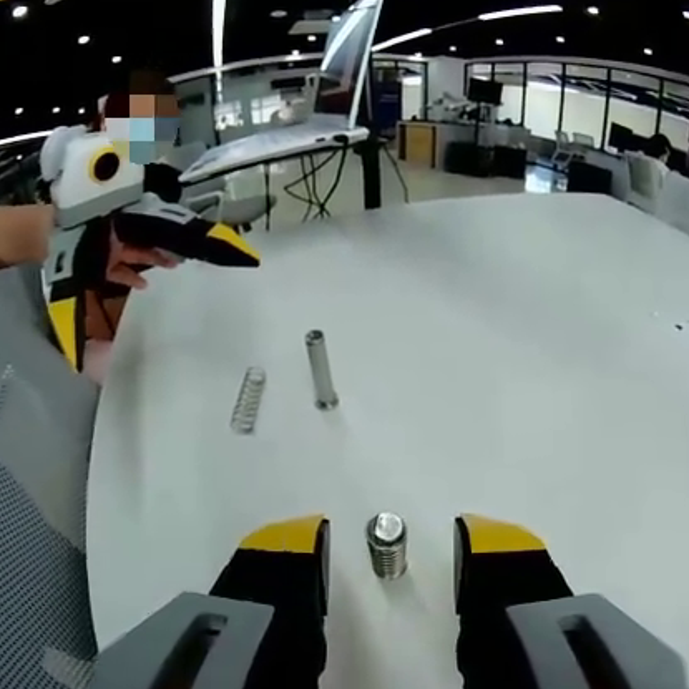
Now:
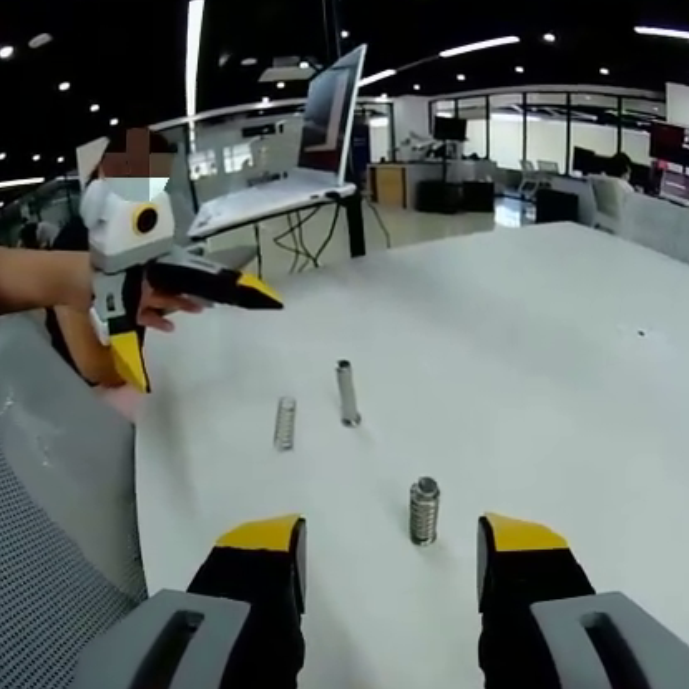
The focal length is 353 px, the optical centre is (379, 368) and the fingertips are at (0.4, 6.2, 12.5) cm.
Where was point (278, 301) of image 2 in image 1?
[254, 257]
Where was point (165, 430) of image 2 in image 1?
[125, 395]
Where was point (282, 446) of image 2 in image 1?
[241, 428]
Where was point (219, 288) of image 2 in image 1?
[190, 240]
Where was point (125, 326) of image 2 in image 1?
[68, 290]
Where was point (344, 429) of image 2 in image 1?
[317, 412]
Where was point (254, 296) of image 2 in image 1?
[227, 251]
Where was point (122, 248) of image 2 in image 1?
[78, 199]
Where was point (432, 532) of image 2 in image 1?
[399, 565]
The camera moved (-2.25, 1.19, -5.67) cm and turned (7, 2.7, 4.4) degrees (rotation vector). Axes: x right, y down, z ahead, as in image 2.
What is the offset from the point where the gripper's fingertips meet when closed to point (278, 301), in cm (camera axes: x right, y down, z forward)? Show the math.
Same point in image 1: (254, 257)
Lens distortion: too large to triangulate
Depth by eye ≈ 28.8 cm
Right of the camera ≈ -8.6 cm
Down from the camera ≈ -5.7 cm
From the fingertips = (right, down, depth) - fingertips = (-8.6, -5.7, 28.8) - (0.4, 6.2, 12.5) = (-9.0, -11.9, 16.3) cm
Would the fingertips close on that exact spot? no
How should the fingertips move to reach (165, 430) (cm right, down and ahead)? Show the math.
Same point in image 1: (125, 395)
Lens distortion: too large to triangulate
Depth by eye ≈ 29.2 cm
Right of the camera ≈ -20.7 cm
Down from the camera ≈ 6.1 cm
From the fingertips = (right, down, depth) - fingertips = (-20.7, 6.1, 29.2) - (0.4, 6.2, 12.5) = (-21.1, -0.1, 16.7) cm
Would the fingertips close on that exact spot? no
